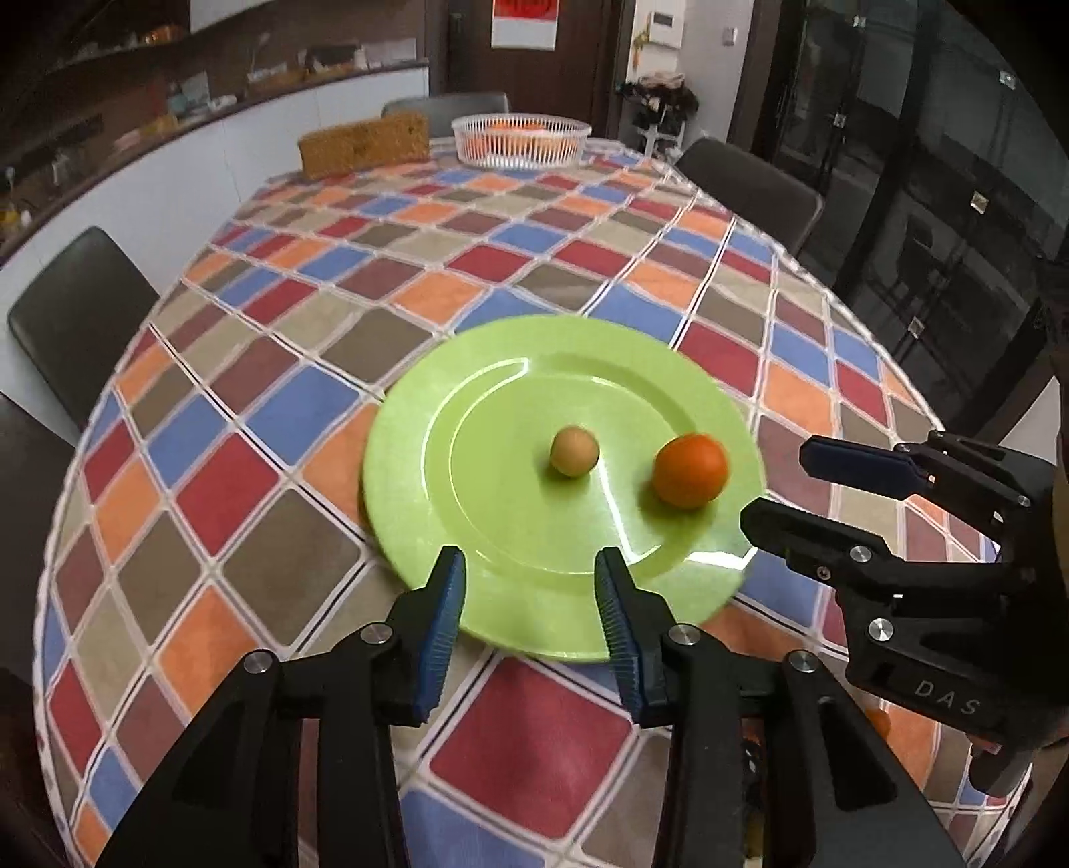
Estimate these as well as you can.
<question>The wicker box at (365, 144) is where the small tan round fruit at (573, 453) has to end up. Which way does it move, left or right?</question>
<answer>left</answer>
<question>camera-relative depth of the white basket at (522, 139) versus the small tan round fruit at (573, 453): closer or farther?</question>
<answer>farther</answer>
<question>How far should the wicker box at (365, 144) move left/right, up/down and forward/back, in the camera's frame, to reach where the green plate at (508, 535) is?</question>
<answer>11.8 inches to the right, 24.5 inches down and 14.4 inches back</answer>
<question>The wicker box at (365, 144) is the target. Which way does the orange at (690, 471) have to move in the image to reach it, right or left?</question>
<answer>left</answer>
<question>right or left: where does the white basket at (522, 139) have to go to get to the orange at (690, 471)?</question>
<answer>right</answer>
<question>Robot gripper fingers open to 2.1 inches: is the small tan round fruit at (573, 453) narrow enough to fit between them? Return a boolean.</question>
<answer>true</answer>
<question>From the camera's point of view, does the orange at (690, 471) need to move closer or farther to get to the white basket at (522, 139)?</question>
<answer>farther</answer>
